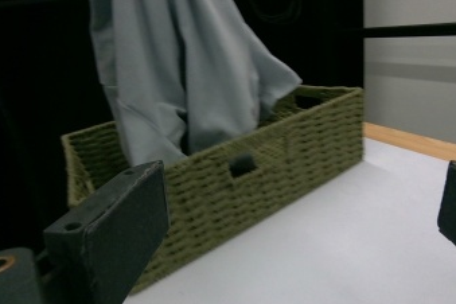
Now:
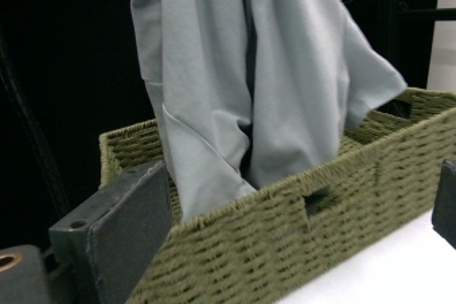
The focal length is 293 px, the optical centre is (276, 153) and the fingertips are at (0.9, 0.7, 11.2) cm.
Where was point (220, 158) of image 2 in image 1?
[163, 136]
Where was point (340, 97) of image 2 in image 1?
[252, 90]
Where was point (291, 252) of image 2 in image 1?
[222, 206]
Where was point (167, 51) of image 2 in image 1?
[119, 60]
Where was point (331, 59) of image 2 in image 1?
[241, 63]
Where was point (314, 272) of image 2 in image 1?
[244, 224]
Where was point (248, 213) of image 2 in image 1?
[184, 172]
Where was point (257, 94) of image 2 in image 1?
[188, 90]
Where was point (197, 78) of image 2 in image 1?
[142, 78]
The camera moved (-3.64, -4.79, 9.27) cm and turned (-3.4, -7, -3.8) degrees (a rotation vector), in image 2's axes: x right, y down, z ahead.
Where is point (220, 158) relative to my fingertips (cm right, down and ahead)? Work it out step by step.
In image 1: (163, 136)
Lens distortion: small
Without the rotation = (163, 136) rotated by (3.4, 7, 3.8) degrees = (204, 113)
Disparity in y = 113 − 158 = -45 px
Pixels from centre = 113 − 153 = -40 px
Depth = (focal length × move down − pixels from centre × move ahead) / disparity = (293 × (-4.79) − (-40) × 9.27) / (-45) = (-1403.47 − (-370.8)) / (-45) = -1032.67 / (-45) = 22.9 cm
Right of the camera = (x − centre x) × depth / focal length = (220 − 276) × 22.9 / 293 = -4.4 cm
Down from the camera = (y − centre y) × depth / focal length = (158 − 153) × 22.9 / 293 = 0.4 cm
From the fingertips = (right, down, depth) − fingertips = (-4.4, 0.4, 22.9) − (0.9, 0.7, 11.2) = (-5.3, -0.3, 11.7) cm
Between the fingers? no
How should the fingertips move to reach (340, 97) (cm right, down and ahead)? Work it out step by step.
In image 1: (252, 90)
Lens distortion: small
Without the rotation = (252, 90) rotated by (3.4, 7, 3.8) degrees = (293, 71)
Disparity in x = 293 − 340 = -47 px
Pixels from centre = 293 − 276 = 17 px
Depth = (focal length × move right − pixels from centre × move ahead) / disparity = (293 × (-3.64) − 17 × 9.27) / (-47) = (-1066.52 − 157.59) / (-47) = -1224.11 / (-47) = 26.0 cm
Right of the camera = (x − centre x) × depth / focal length = (340 − 276) × 26.0 / 293 = 5.7 cm
Down from the camera = (y − centre y) × depth / focal length = (97 − 153) × 26.0 / 293 = -5.0 cm
From the fingertips = (right, down, depth) − fingertips = (5.7, -5.0, 26.0) − (0.9, 0.7, 11.2) = (4.8, -5.7, 14.8) cm
Between the fingers? no
